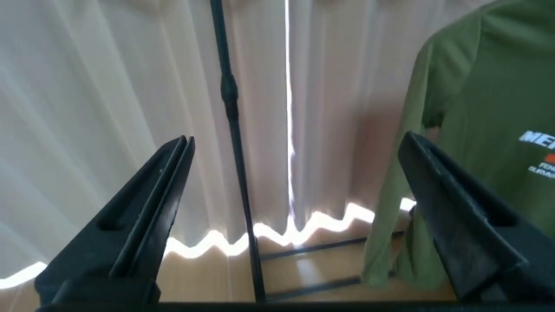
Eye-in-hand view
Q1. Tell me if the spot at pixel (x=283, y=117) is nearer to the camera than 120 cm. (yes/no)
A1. yes

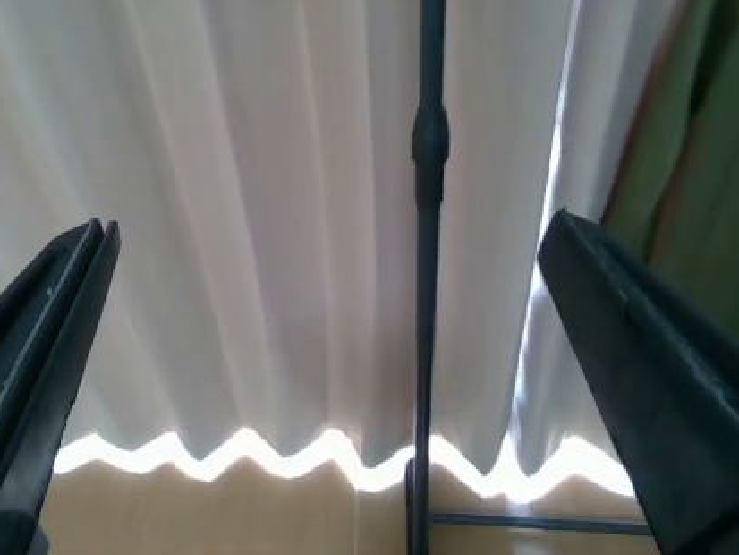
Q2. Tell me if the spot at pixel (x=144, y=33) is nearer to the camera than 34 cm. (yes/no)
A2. no

